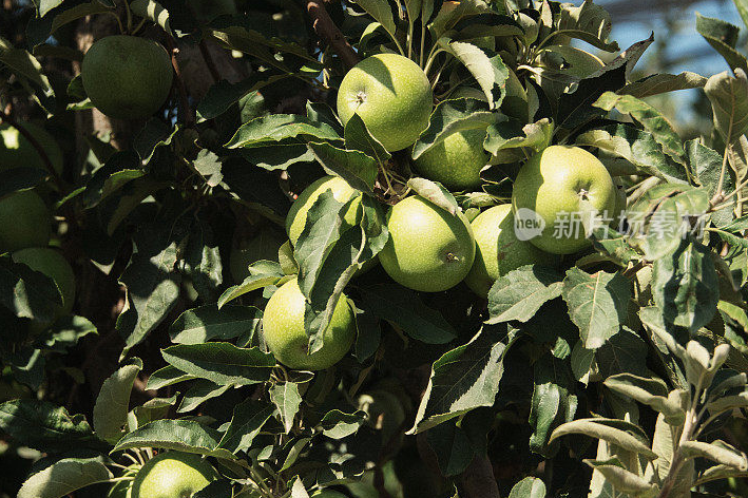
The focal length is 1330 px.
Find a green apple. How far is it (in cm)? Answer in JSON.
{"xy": [562, 197], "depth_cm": 84.5}
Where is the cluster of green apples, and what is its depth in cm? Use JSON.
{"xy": [430, 225], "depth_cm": 85.9}
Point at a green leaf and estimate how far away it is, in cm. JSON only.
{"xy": [151, 280], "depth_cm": 100.5}
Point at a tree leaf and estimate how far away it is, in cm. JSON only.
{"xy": [53, 487], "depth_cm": 92.7}
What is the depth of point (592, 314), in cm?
82.1
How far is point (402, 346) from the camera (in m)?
0.98
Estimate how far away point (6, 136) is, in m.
1.17
